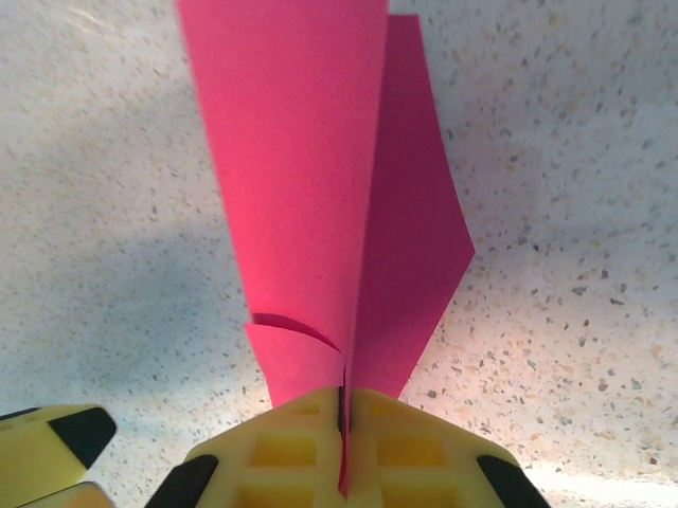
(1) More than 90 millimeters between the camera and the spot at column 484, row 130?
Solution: yes
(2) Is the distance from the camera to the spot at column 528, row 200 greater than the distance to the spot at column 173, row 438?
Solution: no
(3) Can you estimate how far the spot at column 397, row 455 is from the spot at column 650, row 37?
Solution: approx. 159 millimeters
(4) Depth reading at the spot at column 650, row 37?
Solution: approx. 139 millimeters
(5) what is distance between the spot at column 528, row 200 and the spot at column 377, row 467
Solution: approx. 128 millimeters
